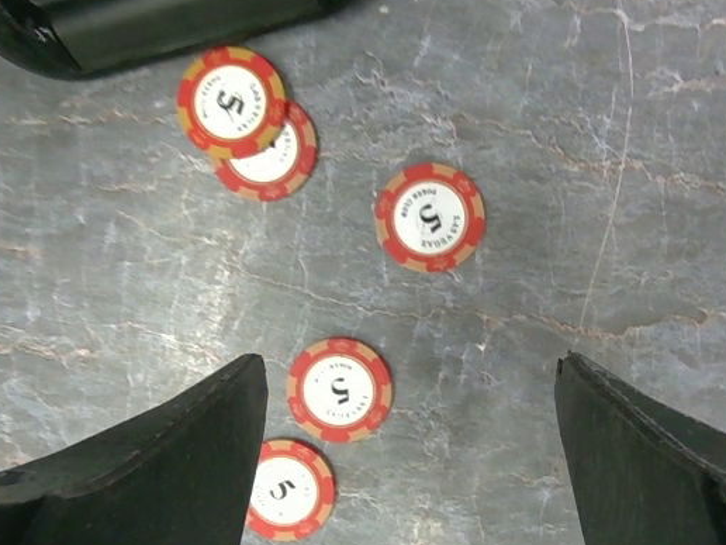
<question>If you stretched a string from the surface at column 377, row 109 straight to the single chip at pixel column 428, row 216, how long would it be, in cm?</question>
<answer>4.4 centimeters</answer>
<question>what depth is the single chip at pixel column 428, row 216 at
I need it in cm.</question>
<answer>22.3 centimeters</answer>
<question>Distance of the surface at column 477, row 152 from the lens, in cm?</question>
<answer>22.3 centimeters</answer>
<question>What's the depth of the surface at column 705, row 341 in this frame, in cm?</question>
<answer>21.5 centimeters</answer>
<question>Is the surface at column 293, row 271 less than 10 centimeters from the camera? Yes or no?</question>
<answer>no</answer>
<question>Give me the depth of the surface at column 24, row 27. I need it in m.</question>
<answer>0.212 meters</answer>
